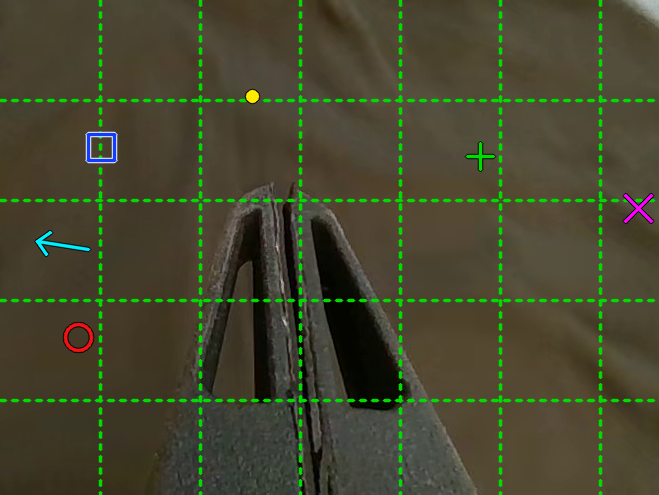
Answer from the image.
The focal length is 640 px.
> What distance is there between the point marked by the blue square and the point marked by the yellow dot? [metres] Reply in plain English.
0.064 meters
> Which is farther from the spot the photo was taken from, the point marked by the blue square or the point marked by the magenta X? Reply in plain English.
The point marked by the magenta X is the farther one.
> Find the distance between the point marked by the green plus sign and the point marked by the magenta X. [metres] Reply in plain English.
Close to 0.117 meters.
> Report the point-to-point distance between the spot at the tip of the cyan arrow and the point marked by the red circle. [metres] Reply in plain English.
0.035 meters
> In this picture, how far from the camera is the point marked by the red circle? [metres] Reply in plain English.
I'd say 0.204 meters.
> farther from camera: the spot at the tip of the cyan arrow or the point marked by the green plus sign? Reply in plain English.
The point marked by the green plus sign.
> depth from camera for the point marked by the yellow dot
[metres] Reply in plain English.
About 0.242 meters from the camera.
